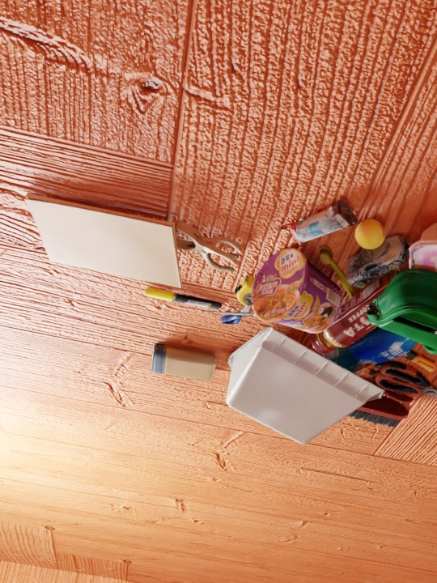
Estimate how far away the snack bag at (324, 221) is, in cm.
99.7
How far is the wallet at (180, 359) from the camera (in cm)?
134.1
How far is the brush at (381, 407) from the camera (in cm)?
136.4
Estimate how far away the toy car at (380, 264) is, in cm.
103.0
